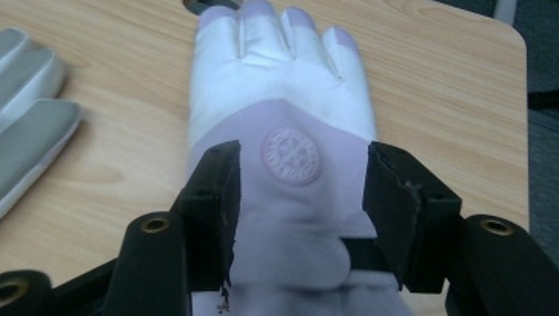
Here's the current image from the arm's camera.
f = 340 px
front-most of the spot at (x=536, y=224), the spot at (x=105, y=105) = spot at (x=105, y=105)
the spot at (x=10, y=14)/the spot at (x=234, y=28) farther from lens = spot at (x=10, y=14)
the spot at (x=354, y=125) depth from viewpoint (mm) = 180
